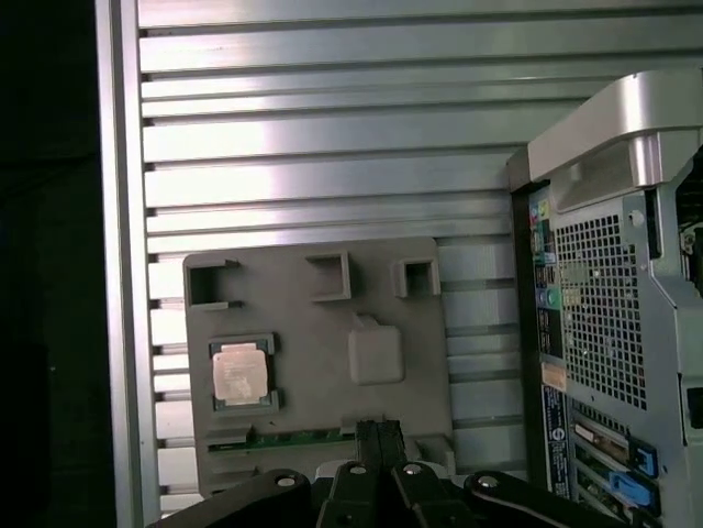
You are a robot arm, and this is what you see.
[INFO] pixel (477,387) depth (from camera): 37.8 cm
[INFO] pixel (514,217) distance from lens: 36.5 cm
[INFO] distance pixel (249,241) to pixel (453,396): 22.2 cm
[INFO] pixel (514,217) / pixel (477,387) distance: 15.0 cm
